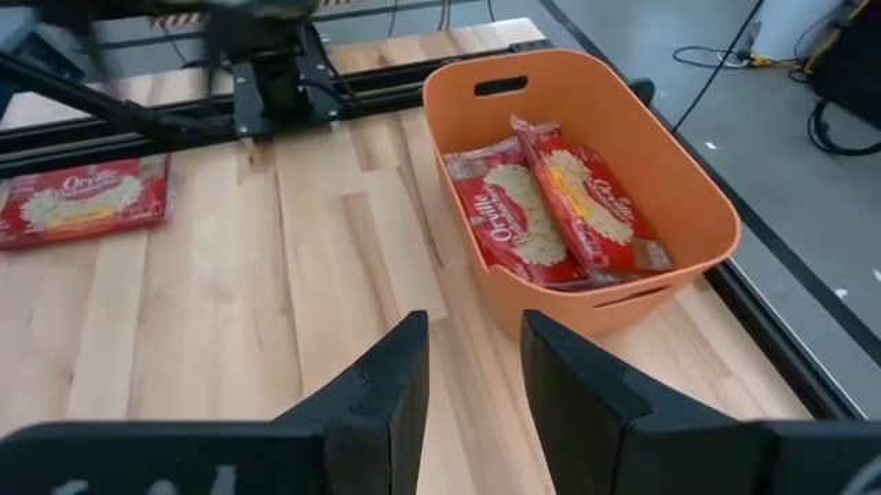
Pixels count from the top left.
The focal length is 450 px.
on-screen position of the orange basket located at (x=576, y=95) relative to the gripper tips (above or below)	above
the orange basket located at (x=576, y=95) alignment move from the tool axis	13.4 cm to the right / 4.4 cm up
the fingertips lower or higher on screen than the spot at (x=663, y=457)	higher
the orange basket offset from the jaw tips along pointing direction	39.9 cm
